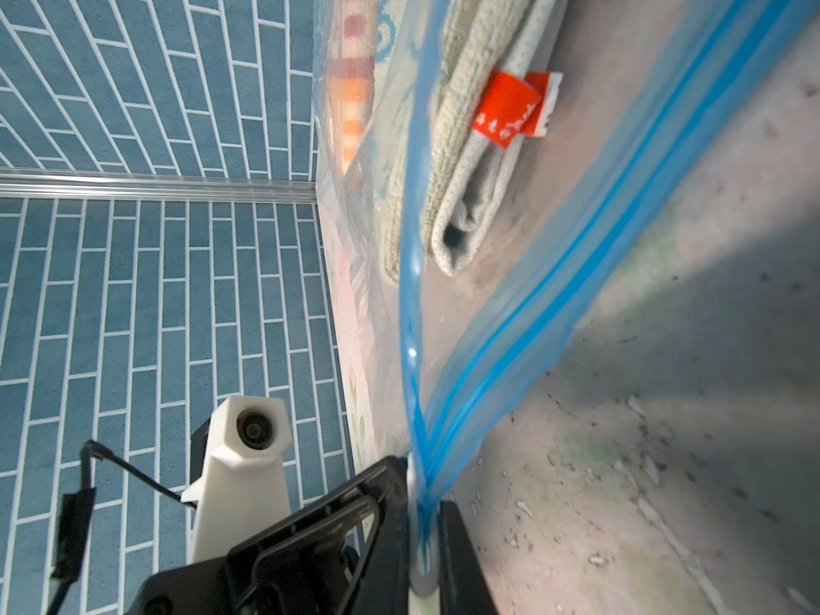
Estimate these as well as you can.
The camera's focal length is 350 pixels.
(1) Check the distance from my fingertips to the small red tag at pixel column 509, row 101. (in centimetres)
Solution: 10.9 centimetres.
